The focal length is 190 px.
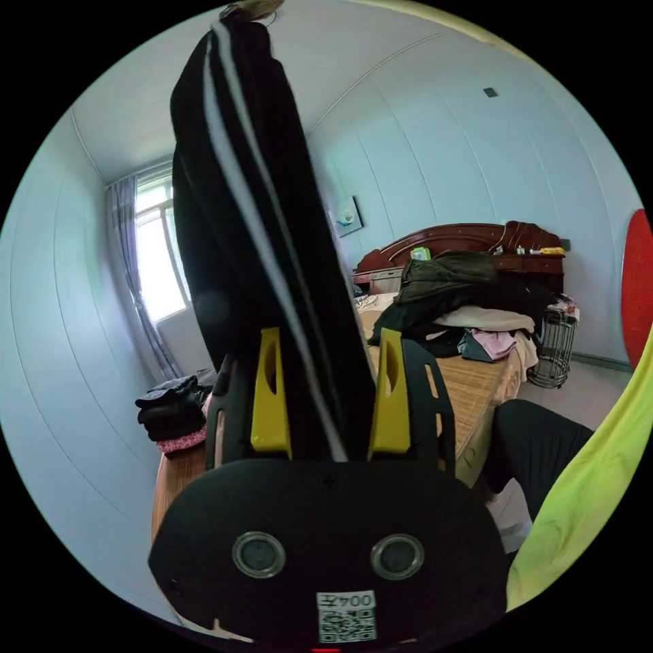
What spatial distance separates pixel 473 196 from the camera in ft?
3.77

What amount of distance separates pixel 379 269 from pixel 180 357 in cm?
280.7

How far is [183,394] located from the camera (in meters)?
0.68

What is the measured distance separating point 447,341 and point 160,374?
299.7cm

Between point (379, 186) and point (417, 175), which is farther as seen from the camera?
point (379, 186)

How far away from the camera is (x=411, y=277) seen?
115.1 cm

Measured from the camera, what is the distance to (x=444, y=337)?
95.3 centimetres

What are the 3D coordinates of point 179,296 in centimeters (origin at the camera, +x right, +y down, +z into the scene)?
(-195.9, -46.1, 205.2)

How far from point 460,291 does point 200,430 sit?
1439 mm

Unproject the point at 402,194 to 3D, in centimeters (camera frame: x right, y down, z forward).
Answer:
(82.5, -152.8, 171.3)

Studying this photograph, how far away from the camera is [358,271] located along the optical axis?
2.77 m

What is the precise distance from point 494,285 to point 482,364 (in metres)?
0.42

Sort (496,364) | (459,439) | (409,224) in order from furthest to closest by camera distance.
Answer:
1. (409,224)
2. (496,364)
3. (459,439)

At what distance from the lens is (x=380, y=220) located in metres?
2.13

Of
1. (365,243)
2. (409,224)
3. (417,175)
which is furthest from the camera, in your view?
(365,243)

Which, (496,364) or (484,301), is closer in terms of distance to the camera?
(496,364)

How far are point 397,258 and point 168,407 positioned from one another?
95.90 inches

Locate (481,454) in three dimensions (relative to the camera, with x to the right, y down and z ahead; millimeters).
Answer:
(461, 369, 391)

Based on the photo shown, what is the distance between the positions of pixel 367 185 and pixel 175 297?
2.88 meters

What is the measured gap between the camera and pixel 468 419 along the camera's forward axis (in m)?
0.47

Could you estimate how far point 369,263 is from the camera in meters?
2.53

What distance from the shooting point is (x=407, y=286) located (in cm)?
115.3

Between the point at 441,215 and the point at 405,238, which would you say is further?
the point at 405,238
